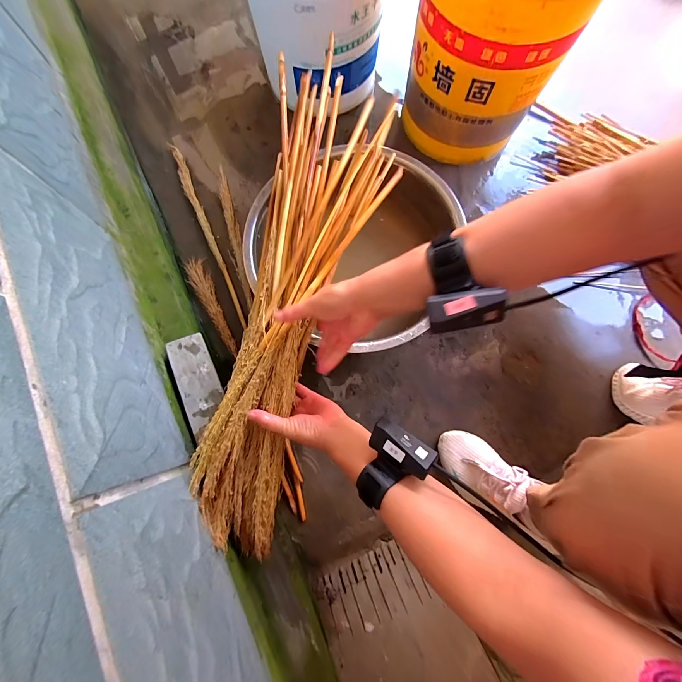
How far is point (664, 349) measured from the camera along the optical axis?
1.966 ft

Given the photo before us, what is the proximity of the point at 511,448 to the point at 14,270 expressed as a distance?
0.736 metres

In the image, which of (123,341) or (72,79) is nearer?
(123,341)

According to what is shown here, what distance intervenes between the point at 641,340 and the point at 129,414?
886mm

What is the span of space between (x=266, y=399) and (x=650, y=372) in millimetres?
574

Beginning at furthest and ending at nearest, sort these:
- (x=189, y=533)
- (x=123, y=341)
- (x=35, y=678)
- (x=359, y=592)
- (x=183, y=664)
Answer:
(x=359, y=592), (x=123, y=341), (x=189, y=533), (x=183, y=664), (x=35, y=678)

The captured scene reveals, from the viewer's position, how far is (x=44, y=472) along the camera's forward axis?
23.4 centimetres

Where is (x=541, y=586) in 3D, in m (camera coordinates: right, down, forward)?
(0.147, 0.180, 0.225)

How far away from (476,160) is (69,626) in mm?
911

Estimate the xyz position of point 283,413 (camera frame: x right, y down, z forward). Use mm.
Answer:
(-79, 101, 428)

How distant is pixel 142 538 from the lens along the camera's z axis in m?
0.287

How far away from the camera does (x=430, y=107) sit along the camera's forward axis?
0.601 metres

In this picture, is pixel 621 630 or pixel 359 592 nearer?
pixel 621 630

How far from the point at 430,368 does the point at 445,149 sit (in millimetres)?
470

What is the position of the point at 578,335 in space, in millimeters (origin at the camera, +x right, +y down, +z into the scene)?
(474, -10, 613)

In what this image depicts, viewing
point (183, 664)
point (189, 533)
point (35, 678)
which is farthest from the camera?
point (189, 533)

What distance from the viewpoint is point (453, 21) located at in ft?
1.535

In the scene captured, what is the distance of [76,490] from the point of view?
0.253 metres

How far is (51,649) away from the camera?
0.185 metres

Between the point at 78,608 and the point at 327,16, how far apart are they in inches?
33.32

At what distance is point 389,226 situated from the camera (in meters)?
0.612

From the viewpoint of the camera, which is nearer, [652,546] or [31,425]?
[652,546]

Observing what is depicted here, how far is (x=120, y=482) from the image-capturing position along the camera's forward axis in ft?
0.983
